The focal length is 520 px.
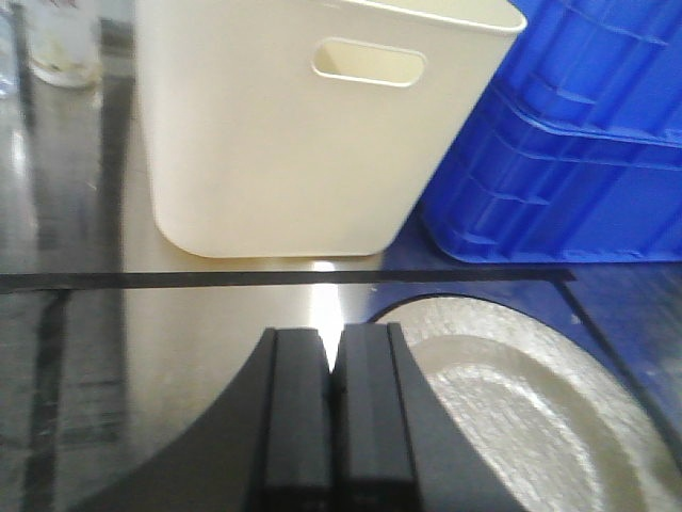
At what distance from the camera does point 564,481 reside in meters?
0.339

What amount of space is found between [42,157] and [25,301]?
17.2 cm

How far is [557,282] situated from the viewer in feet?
1.897

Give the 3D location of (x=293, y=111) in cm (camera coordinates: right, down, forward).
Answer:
(-2.4, -7.8, 34.0)

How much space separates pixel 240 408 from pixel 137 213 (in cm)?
40.8

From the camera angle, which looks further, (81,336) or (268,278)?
(268,278)

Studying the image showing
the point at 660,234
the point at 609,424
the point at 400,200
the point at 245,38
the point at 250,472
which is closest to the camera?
the point at 250,472

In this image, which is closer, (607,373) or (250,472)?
(250,472)

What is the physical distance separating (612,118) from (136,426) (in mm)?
422

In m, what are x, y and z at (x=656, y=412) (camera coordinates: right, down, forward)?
(0.293, 0.161, 0.474)

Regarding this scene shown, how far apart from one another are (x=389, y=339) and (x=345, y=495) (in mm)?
37

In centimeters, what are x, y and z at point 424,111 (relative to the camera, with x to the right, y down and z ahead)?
(6.7, -8.6, 37.4)

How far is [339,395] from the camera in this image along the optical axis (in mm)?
92

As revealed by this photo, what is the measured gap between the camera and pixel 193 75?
30.5cm

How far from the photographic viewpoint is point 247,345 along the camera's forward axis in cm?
40.2

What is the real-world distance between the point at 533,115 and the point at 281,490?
1.321ft

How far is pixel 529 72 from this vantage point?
406 millimetres

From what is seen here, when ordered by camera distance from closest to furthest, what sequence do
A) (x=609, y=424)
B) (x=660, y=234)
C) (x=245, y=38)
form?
(x=245, y=38)
(x=609, y=424)
(x=660, y=234)

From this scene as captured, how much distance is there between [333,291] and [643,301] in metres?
0.385

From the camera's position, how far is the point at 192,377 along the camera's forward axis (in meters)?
0.368

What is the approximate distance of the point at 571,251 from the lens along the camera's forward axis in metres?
0.591

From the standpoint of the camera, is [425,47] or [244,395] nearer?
[244,395]

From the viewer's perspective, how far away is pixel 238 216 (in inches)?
15.59
